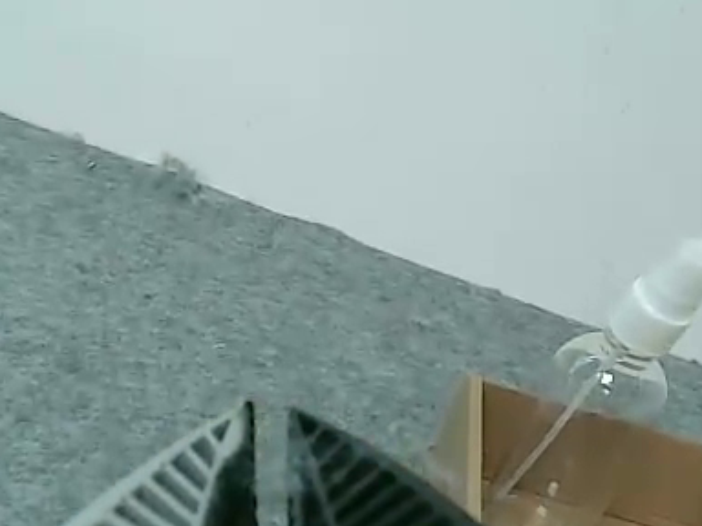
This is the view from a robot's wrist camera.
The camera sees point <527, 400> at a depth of thirty-three centimetres.
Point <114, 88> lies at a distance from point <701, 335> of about forty centimetres.
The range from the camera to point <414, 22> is forty-six centimetres.
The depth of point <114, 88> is fifty-five centimetres.
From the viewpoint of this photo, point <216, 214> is fifty-one centimetres away.
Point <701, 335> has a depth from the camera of fifty centimetres.
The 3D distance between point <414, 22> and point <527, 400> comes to twenty-three centimetres.
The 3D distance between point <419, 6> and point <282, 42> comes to nine centimetres.
